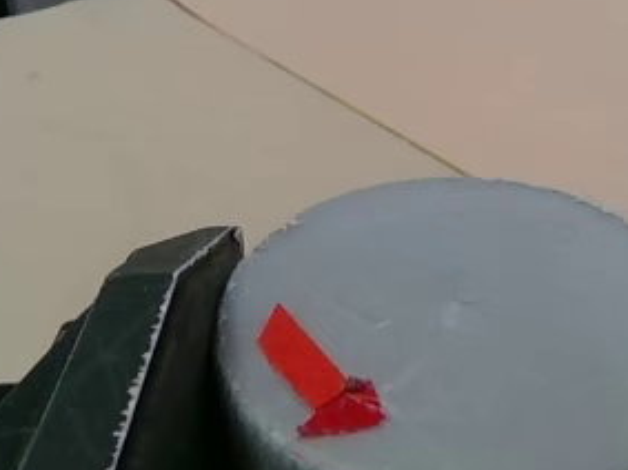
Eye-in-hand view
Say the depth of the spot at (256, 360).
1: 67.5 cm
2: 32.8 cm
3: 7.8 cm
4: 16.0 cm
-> 3
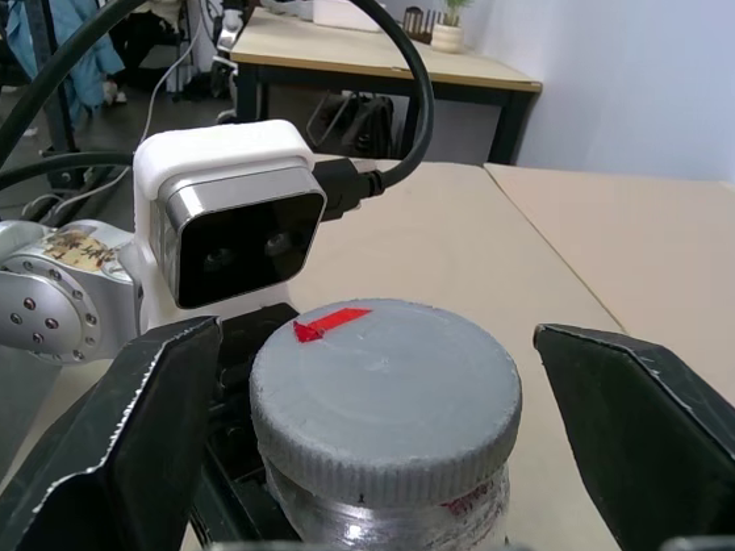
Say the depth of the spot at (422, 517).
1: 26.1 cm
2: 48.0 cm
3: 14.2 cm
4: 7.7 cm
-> 4
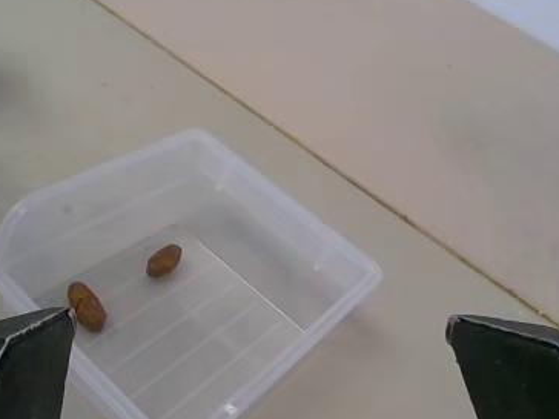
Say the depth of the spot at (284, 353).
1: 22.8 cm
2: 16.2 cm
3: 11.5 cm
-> 1
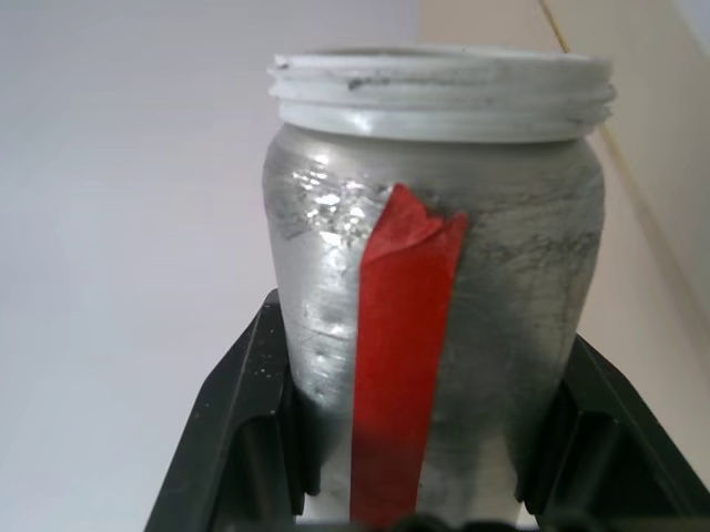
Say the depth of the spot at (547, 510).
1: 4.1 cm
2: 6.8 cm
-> 2
